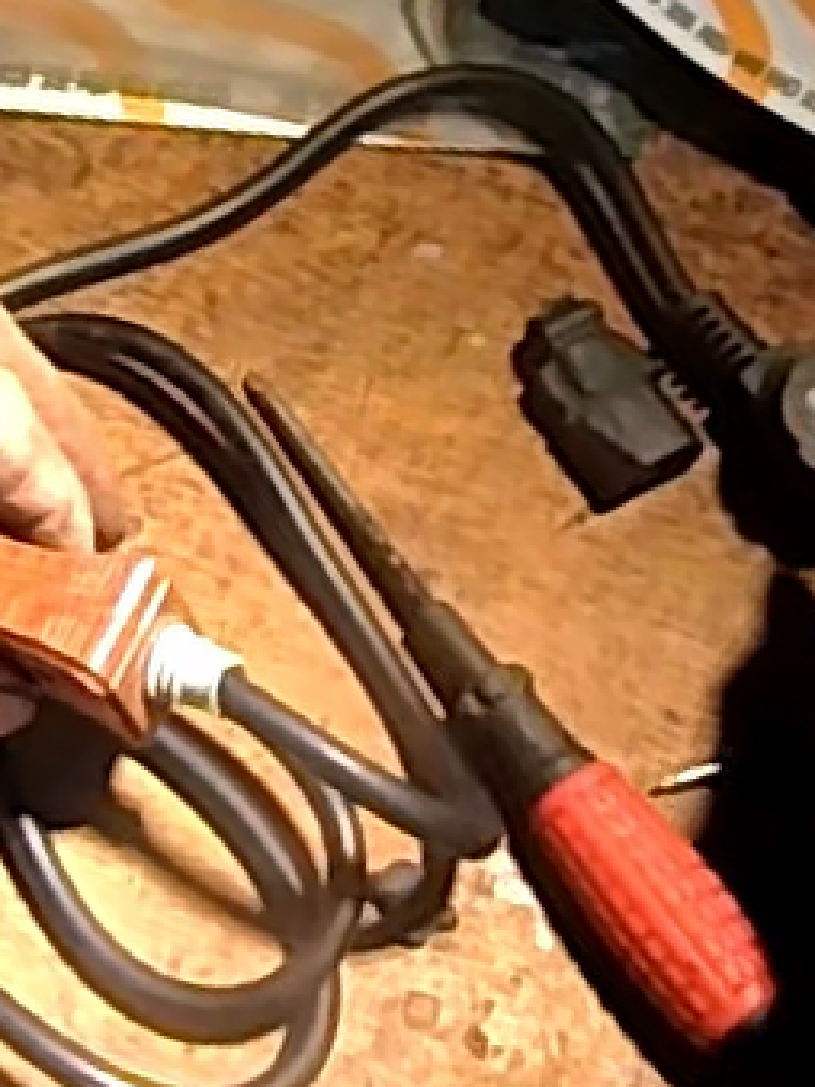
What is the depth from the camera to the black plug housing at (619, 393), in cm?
39.1
